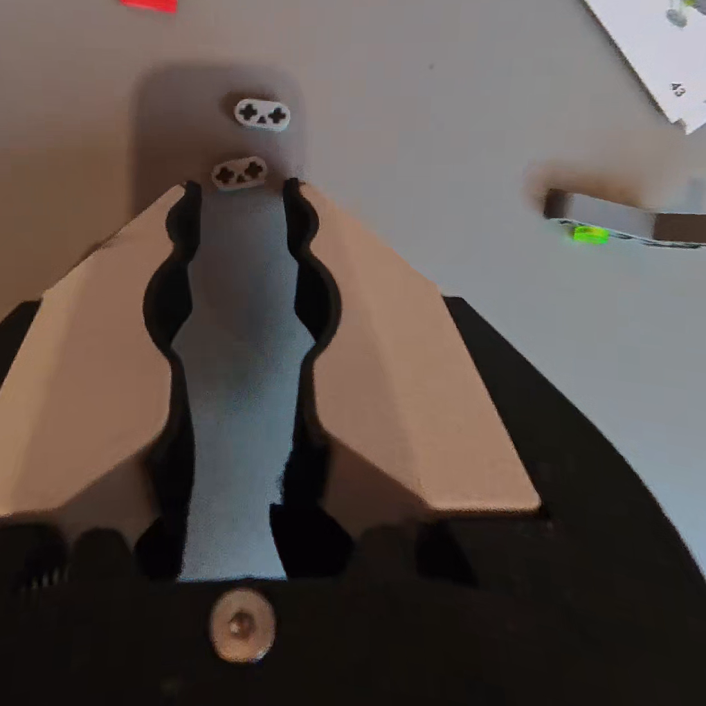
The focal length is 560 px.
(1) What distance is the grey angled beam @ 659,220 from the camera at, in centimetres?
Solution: 16.3 centimetres
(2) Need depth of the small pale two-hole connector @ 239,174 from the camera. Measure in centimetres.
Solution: 14.4 centimetres
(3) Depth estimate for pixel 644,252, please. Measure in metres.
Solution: 0.172 metres
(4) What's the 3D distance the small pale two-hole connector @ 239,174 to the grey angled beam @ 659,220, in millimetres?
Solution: 114 millimetres
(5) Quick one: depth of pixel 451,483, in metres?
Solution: 0.074 metres
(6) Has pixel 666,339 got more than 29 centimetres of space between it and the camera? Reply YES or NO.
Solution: NO
